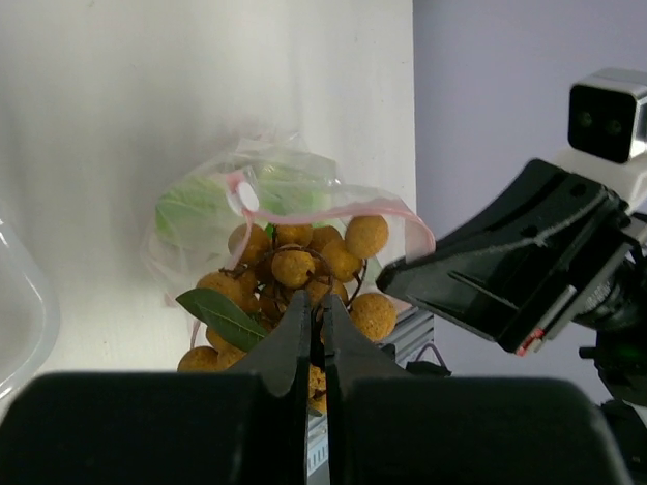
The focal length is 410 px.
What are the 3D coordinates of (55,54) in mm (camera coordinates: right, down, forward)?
(-205, -144, 308)

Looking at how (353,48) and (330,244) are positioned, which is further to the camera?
(353,48)

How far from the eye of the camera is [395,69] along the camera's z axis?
75.8 centimetres

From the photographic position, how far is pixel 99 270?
340 millimetres

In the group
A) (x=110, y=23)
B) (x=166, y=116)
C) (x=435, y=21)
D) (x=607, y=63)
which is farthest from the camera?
(x=435, y=21)

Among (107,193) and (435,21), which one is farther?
(435,21)

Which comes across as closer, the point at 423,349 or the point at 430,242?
the point at 430,242

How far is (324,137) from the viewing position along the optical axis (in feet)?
1.92

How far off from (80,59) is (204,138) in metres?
0.13

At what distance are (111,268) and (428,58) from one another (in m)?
0.80

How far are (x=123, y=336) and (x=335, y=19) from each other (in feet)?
1.69

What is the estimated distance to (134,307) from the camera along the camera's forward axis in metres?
0.36

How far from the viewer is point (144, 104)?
366 mm

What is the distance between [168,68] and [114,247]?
0.18m

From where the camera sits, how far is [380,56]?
2.325ft

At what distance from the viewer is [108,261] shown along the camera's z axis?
1.132ft

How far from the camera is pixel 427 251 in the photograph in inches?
8.31

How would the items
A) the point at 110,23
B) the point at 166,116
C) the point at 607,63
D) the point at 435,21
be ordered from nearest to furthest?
the point at 110,23 → the point at 166,116 → the point at 607,63 → the point at 435,21

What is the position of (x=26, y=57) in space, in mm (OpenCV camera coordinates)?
(-216, -135, 294)

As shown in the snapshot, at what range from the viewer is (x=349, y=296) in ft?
0.69

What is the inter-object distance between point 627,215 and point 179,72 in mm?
383

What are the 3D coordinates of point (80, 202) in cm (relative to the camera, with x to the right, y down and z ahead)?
(-19.7, -3.3, 32.6)

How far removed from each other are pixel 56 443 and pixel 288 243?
0.626 ft
